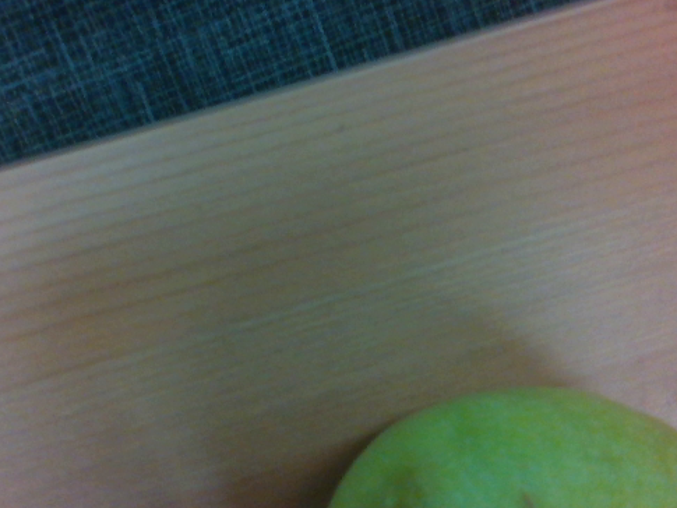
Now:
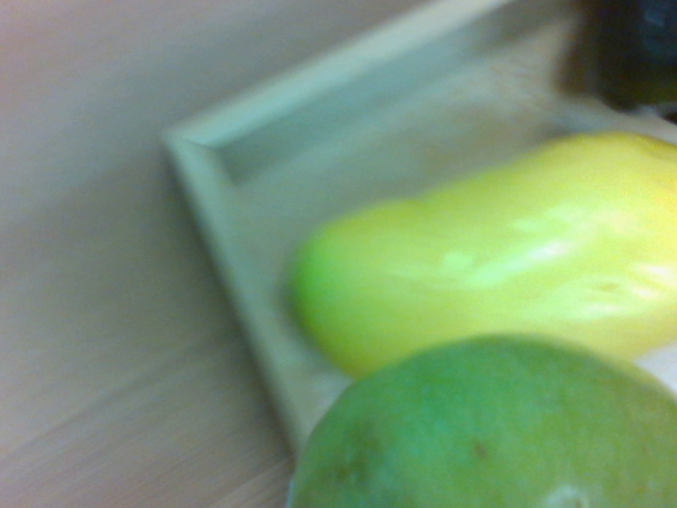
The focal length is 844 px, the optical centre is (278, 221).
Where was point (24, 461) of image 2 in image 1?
out of view
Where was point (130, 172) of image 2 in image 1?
out of view
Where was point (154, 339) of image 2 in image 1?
out of view
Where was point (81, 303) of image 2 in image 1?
out of view
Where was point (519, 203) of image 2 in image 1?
out of view
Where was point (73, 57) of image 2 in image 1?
out of view
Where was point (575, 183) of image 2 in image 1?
out of view
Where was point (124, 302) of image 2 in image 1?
out of view
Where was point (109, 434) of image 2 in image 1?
out of view
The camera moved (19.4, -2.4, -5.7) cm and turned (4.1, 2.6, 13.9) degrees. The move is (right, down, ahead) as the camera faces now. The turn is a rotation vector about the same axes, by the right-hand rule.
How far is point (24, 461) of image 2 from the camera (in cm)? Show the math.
Same point in image 1: out of view, so can't triangulate
Depth ~ 22.9 cm
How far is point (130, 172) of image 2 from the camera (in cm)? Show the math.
Same point in image 1: out of view, so can't triangulate
Depth ~ 23.1 cm
